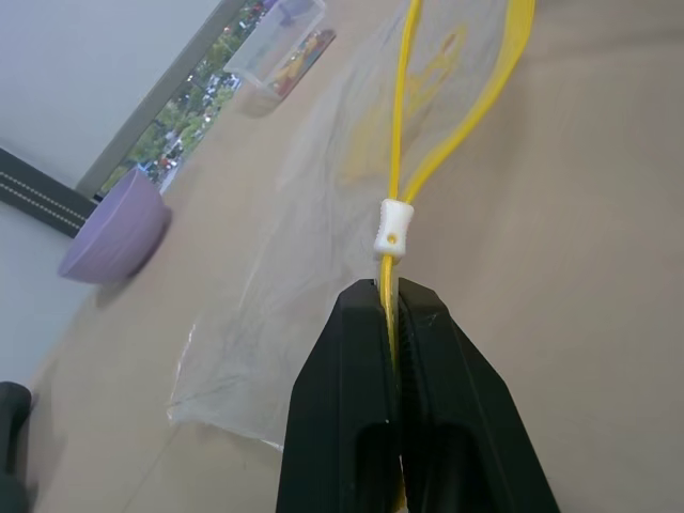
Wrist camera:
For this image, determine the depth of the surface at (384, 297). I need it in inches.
About 3.2 in.

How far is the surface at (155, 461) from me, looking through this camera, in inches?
About 7.6 in.

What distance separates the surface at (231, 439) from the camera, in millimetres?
About 163 mm.

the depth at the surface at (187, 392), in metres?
About 0.201 m.

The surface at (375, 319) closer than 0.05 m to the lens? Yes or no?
No.

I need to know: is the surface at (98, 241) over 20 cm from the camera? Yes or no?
Yes.

